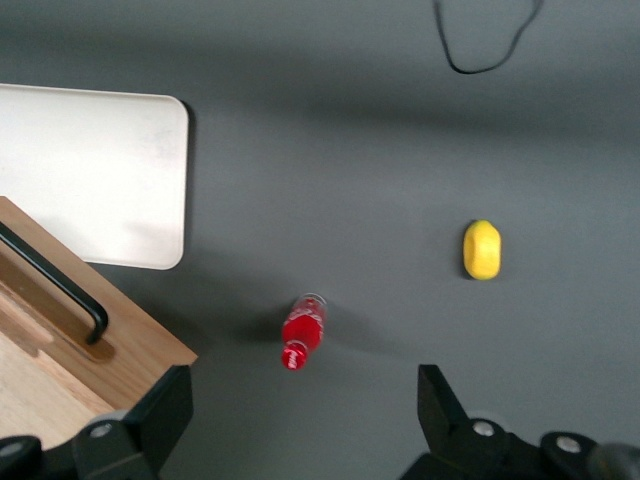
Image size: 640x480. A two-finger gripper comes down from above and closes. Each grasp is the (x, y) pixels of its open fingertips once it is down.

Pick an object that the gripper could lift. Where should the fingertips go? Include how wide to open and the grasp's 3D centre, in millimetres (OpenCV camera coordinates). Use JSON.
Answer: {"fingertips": [[450, 241], [508, 260]], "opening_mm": 90, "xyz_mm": [228, 16, 565]}

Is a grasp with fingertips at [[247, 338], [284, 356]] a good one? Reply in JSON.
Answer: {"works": false, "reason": "finger_hits_object"}

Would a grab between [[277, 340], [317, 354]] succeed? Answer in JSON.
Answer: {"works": true}

